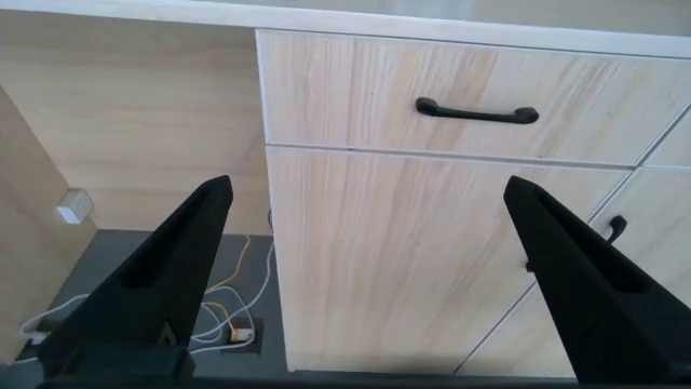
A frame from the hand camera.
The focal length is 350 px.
<question>The surface at (468, 131) further away than the surface at (379, 358)?</question>
<answer>no</answer>
<question>What is the direct line distance between the surface at (78, 354) and the cabinet drawer at (433, 92)? Answer in a sentence.</question>
<answer>My estimate is 30.7 cm.</answer>
<question>If you stretched a string from the surface at (479, 111) straight to the surface at (407, 323), how long would it be? Tell me briefly.</question>
<answer>Somewhere around 48.3 cm.</answer>
<question>Find the depth of the cabinet drawer at (433, 92). Tell me briefly.</question>
<answer>Maybe 31.6 cm.</answer>
